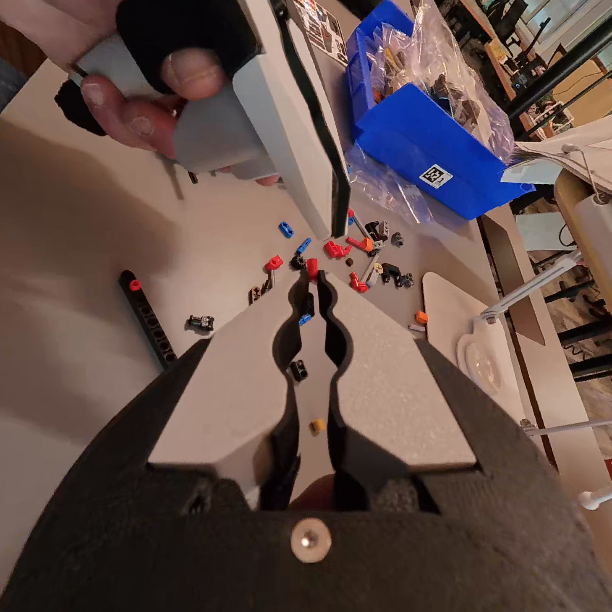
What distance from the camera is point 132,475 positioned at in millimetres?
62

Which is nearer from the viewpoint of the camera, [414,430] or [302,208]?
[414,430]

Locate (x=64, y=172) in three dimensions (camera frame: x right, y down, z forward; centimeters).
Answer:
(-15.4, -8.5, 21.9)

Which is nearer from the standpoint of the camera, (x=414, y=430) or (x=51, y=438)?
(x=414, y=430)

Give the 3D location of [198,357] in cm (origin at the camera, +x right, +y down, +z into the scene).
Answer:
(-2.8, 1.3, 8.8)

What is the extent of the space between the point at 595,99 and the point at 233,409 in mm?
2779

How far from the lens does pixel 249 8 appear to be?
0.360 feet

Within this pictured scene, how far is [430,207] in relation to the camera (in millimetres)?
511

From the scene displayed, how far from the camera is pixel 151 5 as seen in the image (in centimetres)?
11.6

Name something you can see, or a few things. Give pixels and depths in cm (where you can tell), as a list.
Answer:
- beam (147, 317): 20.1 cm
- small red pin (311, 268)

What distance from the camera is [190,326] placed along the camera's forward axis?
0.22 m

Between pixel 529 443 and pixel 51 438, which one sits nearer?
pixel 529 443

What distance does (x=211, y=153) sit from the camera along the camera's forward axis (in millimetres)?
140

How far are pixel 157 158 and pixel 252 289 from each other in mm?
125

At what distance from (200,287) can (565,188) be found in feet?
1.13

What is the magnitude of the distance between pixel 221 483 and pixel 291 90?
0.404 ft

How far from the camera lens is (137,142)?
17.8 centimetres

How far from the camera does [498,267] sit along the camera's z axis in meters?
0.56
